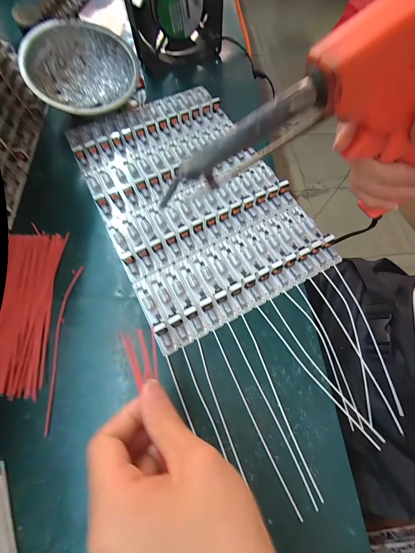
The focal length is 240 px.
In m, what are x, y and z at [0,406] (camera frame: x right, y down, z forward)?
(-0.162, 0.102, 0.187)

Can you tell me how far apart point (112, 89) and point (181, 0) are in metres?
0.147

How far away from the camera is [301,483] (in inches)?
6.79

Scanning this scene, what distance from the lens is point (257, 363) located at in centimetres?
20.2

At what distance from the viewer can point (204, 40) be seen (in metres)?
0.353

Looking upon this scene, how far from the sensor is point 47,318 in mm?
216

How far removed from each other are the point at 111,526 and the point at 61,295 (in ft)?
0.608

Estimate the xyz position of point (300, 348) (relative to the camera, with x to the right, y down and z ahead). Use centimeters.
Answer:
(8.0, 6.2, 20.5)

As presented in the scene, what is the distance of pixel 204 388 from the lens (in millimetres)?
196

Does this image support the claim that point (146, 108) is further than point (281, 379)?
Yes

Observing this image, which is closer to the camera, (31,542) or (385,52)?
(385,52)

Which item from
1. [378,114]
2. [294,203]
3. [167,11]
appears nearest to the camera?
[378,114]

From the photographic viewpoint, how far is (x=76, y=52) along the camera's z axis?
0.316 metres

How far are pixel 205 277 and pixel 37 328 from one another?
15.6 centimetres

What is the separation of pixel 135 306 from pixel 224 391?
108 millimetres

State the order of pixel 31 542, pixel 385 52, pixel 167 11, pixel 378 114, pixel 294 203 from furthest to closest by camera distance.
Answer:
pixel 167 11
pixel 294 203
pixel 31 542
pixel 378 114
pixel 385 52

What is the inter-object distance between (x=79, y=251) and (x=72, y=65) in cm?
26.8

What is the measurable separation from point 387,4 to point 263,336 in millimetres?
204

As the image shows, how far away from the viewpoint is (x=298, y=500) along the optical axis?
0.557ft

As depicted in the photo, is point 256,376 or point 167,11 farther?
point 167,11

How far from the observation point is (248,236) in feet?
0.807

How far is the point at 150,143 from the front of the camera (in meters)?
0.295

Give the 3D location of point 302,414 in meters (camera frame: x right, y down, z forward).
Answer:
(0.075, 0.109, 0.188)
